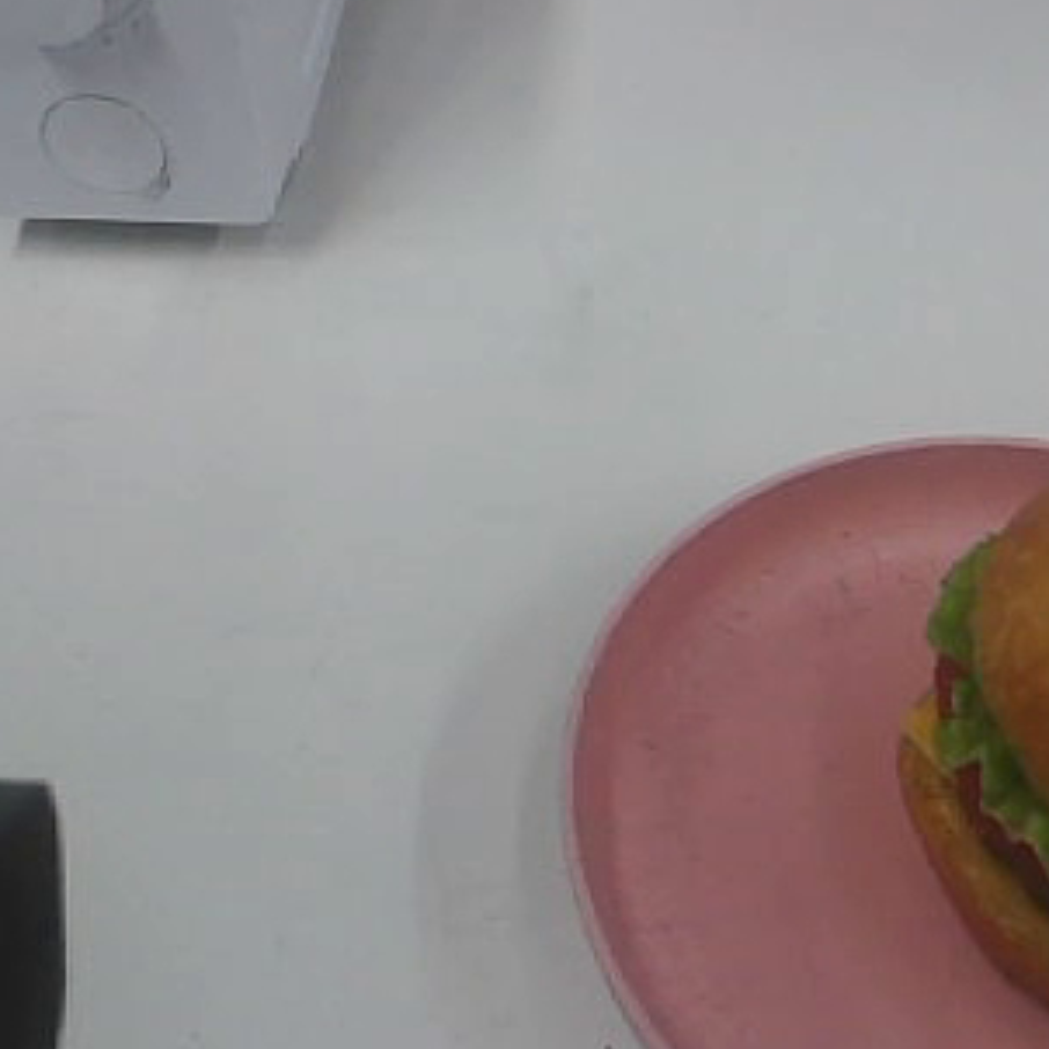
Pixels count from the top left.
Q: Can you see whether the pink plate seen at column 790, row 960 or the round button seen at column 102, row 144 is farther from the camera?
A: round button
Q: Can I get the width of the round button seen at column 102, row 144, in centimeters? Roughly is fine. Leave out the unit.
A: 3
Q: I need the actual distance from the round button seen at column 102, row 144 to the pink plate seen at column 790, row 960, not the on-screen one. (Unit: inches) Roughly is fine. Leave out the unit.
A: 12
